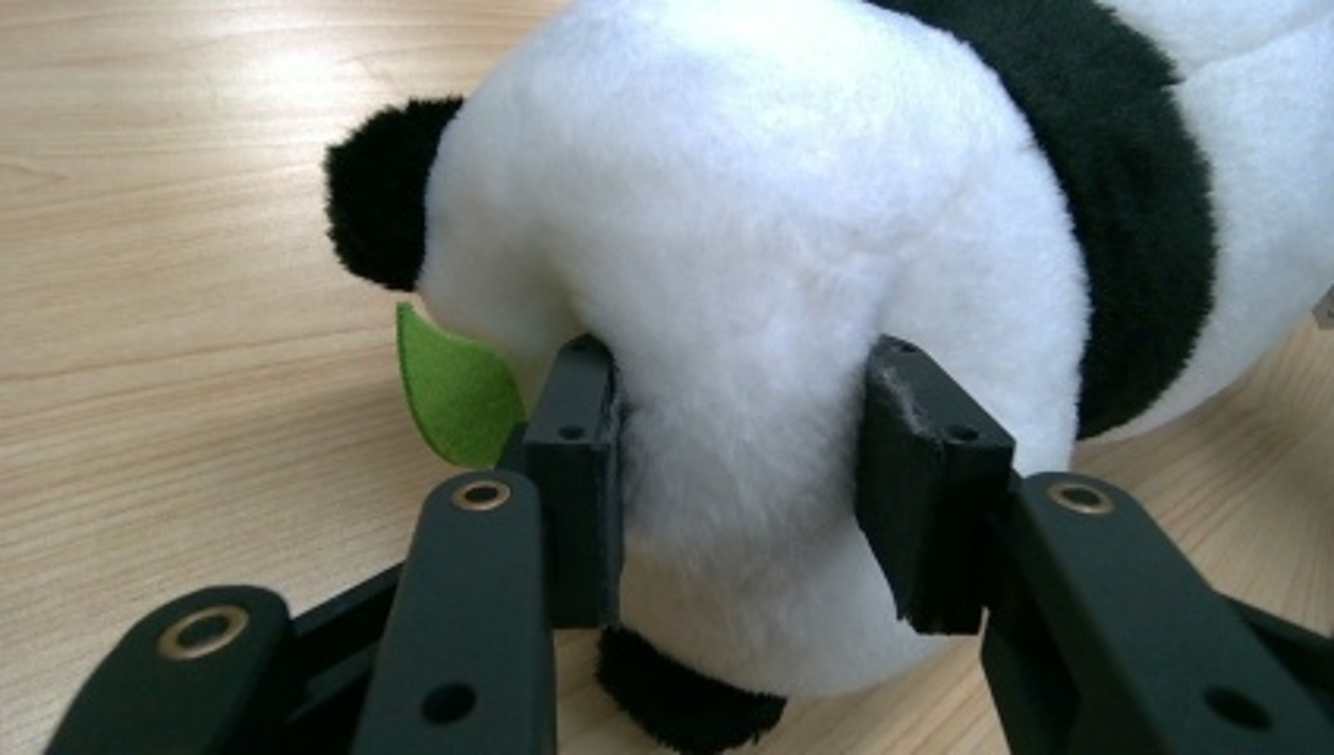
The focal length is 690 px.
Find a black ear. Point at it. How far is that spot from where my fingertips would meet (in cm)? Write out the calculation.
Where the fingertips would meet: pixel (728, 390), depth ≈ 11.2 cm
Black ear: pixel (372, 190), depth ≈ 11.9 cm
Forward = object depth − fingertip depth = 11.9 − 11.2 = 0.7 cm
Right of the fingertips ≈ -6.1 cm
Down from the fingertips ≈ -3.5 cm
Total distance = √(forward² + right² + down²) = √(0.7² + (-6.1)² + (-3.5)²) = 7.1 cm
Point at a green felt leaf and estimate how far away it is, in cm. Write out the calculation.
Location: (454, 385)
Opposite edges: (421, 432), (471, 345)
Size in pixels = √((471 − 421)² + (432 − 345)²) = 100 px
Actual size ≈ 1.8 cm
Depth = focal length × actual size ÷ size in pixels = 690 × 1.8 ÷ 100 = 12.4 cm
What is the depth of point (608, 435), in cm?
7.8
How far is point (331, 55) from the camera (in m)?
0.238
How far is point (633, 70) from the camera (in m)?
0.098
